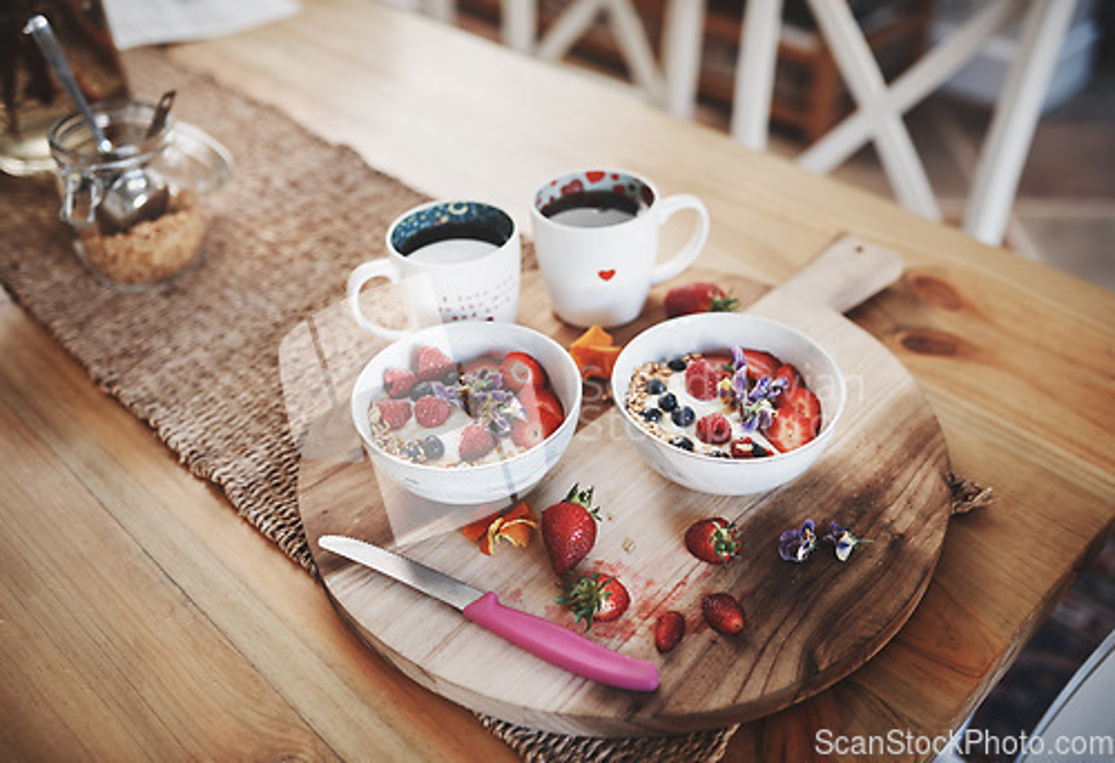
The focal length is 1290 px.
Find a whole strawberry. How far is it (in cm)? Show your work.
Position in the image: (569, 529)
Edges: (558, 574), (576, 485)
Size in the image = √((576 − 558)² + (574 − 485)²) = 91 px
Physical size ≈ 5.1 cm
Depth = focal length × physical size ÷ size in the image = 1290 × 5.1 ÷ 91 = 72.3 cm
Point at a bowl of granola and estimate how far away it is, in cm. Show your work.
Position in the image: (728, 400)
Edges: (612, 389), (841, 411)
Size in the image = √((841 − 612)² + (411 − 389)²) = 230 px
Physical size ≈ 13.7 cm
Depth = focal length × physical size ÷ size in the image = 1290 × 13.7 ÷ 230 = 76.8 cm
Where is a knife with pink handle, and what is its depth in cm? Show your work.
Position in the image: (505, 621)
Edges: (322, 536), (656, 688)
Size in the image = √((656 − 322)² + (688 − 536)²) = 367 px
Physical size ≈ 19.2 cm
Depth = focal length × physical size ÷ size in the image = 1290 × 19.2 ÷ 367 = 67.5 cm
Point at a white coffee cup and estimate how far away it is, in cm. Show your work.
Position in the image: (607, 244)
Edges: (545, 279), (694, 197)
Size in the image = √((694 − 545)² + (279 − 197)²) = 170 px
Physical size ≈ 11.3 cm
Depth = focal length × physical size ÷ size in the image = 1290 × 11.3 ÷ 170 = 85.7 cm
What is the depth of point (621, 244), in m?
0.83
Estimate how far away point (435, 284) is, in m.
0.80
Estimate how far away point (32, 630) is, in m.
0.73
